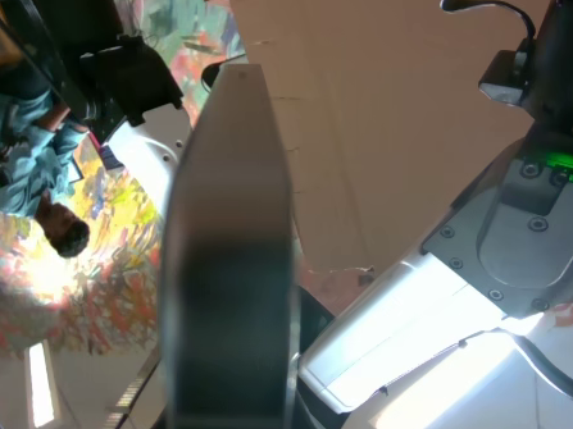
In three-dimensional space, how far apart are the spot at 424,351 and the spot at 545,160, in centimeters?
13.4
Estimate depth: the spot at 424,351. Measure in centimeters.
25.8
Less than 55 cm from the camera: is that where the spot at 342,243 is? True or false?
false
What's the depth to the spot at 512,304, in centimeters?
20.3
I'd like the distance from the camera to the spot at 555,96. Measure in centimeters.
17.0
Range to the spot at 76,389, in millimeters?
3025
